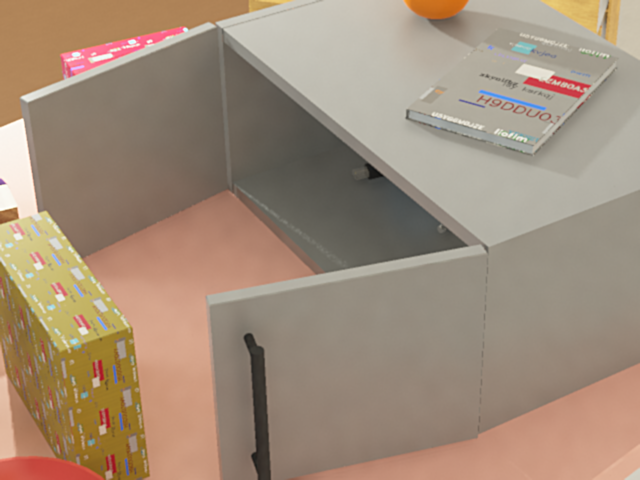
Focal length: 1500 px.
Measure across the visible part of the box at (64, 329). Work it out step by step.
Physical span ≈ 22.1 cm
Opposite edges: (52, 219), (81, 465)
Span in pixels = √((81 − 52)² + (465 − 219)²) = 248 px
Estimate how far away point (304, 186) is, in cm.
162.0
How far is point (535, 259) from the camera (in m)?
1.235
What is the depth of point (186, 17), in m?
3.777
